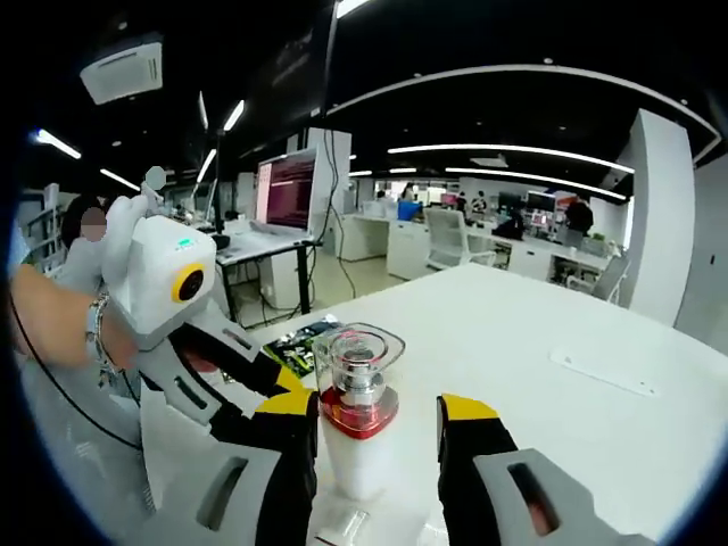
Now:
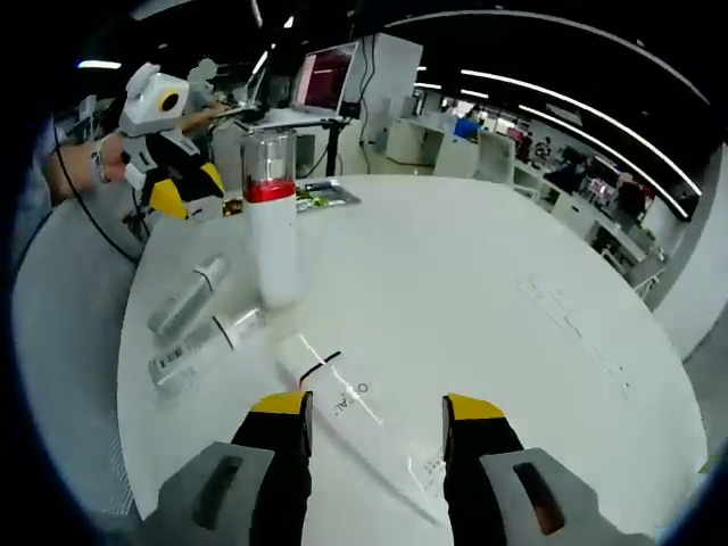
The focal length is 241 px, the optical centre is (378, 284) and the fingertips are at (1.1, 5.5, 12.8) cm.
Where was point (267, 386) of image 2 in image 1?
out of view
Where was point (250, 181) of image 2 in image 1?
[353, 419]
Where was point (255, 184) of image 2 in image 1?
[362, 426]
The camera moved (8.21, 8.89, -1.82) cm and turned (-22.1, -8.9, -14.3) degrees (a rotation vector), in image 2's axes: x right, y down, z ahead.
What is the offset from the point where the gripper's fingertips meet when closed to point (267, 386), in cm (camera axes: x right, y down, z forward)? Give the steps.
Match in image 1: out of view, so can't triangulate
Depth ≈ 16.6 cm
Right of the camera ≈ -8.9 cm
Down from the camera ≈ 8.1 cm
From the fingertips = (right, down, depth) - fingertips = (-8.9, 8.1, 16.6) - (1.1, 5.5, 12.8) = (-10.0, 2.6, 3.8) cm
Between the fingers? no
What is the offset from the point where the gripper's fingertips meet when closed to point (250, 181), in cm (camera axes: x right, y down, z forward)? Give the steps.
Match in image 1: (353, 419)
Lens distortion: too large to triangulate
Depth ≈ 13.9 cm
Right of the camera ≈ -8.9 cm
Down from the camera ≈ -7.2 cm
From the fingertips = (right, down, depth) - fingertips = (-8.9, -7.2, 13.9) - (1.1, 5.5, 12.8) = (-10.0, -12.7, 1.1) cm
Between the fingers? no
